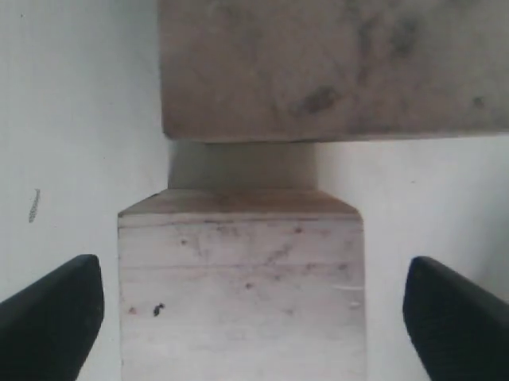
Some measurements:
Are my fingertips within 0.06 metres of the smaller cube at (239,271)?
yep
